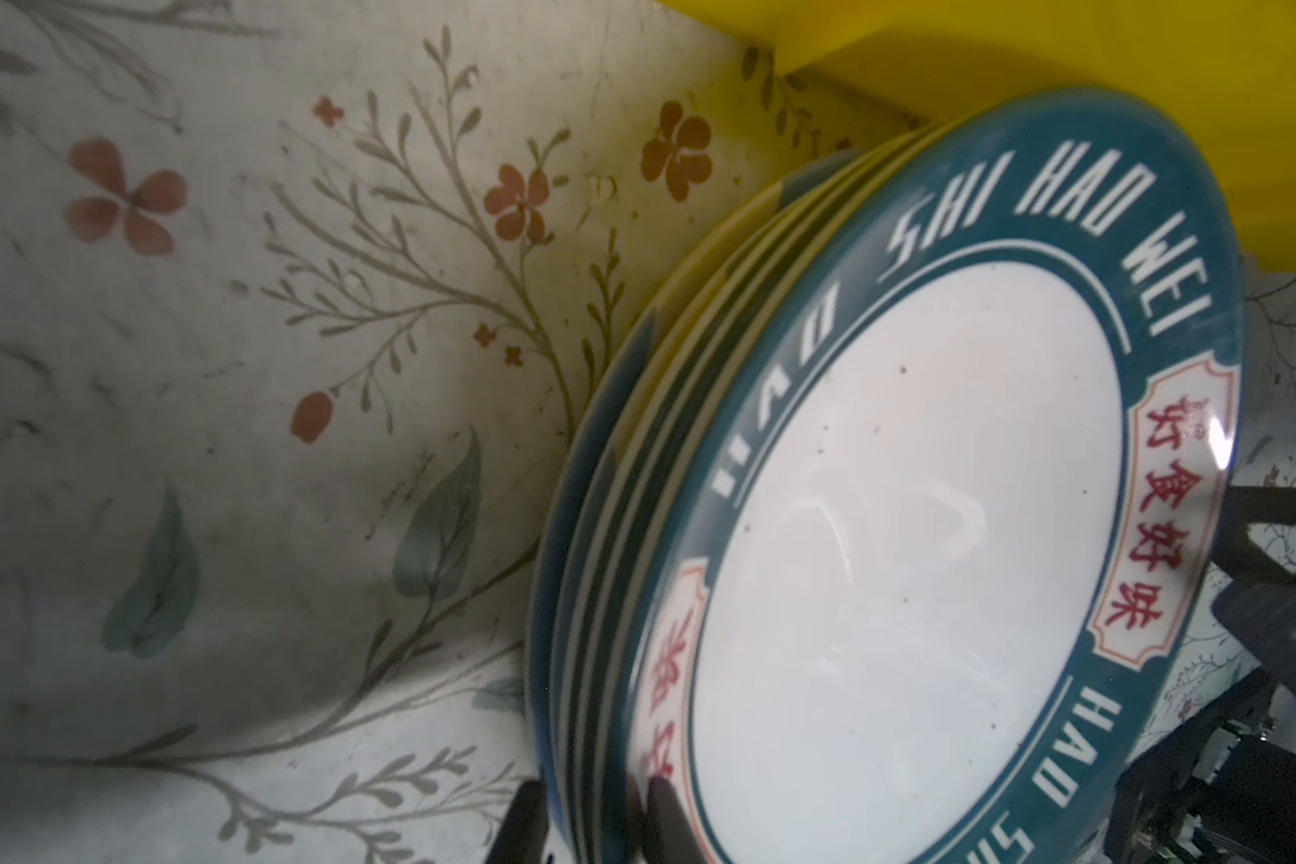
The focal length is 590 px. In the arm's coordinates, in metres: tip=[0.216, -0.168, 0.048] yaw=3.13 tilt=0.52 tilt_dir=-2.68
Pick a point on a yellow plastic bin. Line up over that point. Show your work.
Yellow plastic bin: pixel (1275, 48)
Going straight down, the gripper lands at: (583, 817)
Error right in the picture ≈ 0.108 m
Error up in the picture ≈ 0.111 m
Picture right, in the arm's axes = (cos(yaw), sin(yaw)) = (cos(3.13), sin(3.13)) = (-1.000, 0.012)
Picture up, in the arm's axes = (-sin(yaw), cos(yaw)) = (-0.012, -1.000)
Move = error right × picture right + error up × picture up = 0.108 × (-1.000, 0.012) + 0.111 × (-0.012, -1.000) = (-0.109, -0.110) m
Goal = tip + move = (0.216, -0.168) + (-0.109, -0.110) = (0.107, -0.278) m
Length of the move = √((-0.109)² + (-0.110)²) = 0.155 m
Lined up before the move (within 0.02 m)? 0.155 ≥ 0.02, so no
